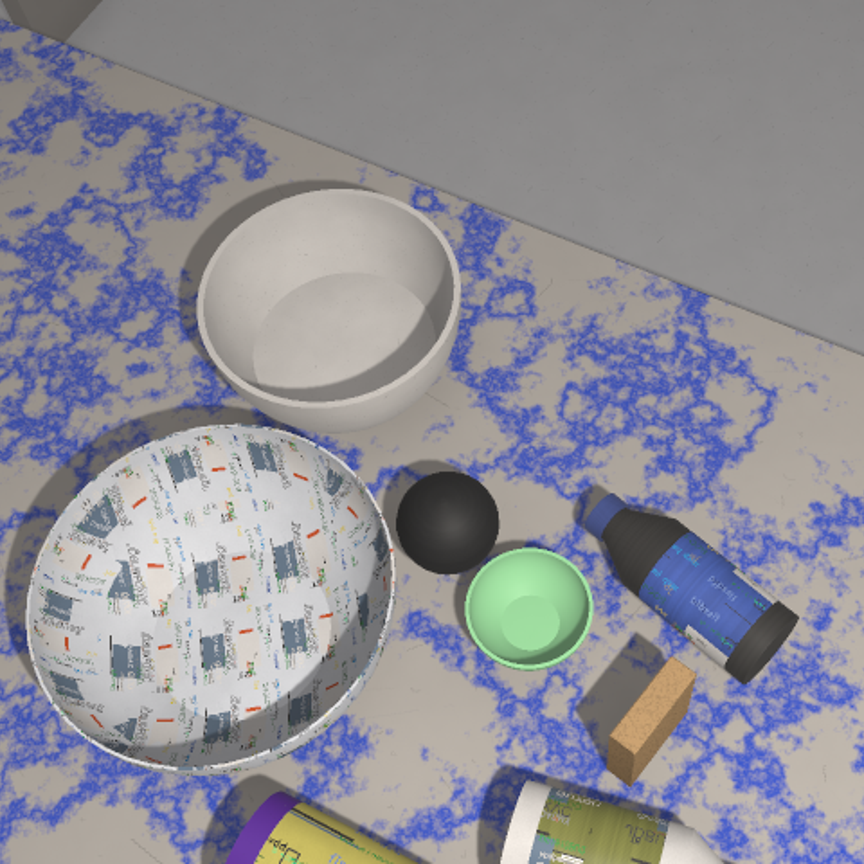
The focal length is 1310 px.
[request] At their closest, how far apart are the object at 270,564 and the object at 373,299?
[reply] 2.8cm
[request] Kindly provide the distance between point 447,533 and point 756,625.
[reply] 19.6cm
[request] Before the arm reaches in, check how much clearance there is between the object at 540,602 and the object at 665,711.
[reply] 5.5cm
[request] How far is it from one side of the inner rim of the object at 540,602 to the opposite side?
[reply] 7.5cm
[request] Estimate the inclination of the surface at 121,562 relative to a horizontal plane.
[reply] 49 deg
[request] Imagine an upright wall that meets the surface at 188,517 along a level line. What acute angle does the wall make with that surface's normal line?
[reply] 45 deg
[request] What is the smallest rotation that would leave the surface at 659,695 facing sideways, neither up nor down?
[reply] 90 deg
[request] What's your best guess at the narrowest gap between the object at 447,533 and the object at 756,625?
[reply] 5.5cm
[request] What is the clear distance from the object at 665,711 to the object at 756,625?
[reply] 3.0cm
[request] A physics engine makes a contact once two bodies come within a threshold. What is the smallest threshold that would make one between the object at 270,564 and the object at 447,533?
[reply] 1.7cm
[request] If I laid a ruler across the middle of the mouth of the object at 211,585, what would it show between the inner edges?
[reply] 21.4cm
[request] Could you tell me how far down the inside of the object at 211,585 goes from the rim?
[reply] 8.1cm
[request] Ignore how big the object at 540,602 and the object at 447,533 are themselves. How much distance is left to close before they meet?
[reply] 0.5cm
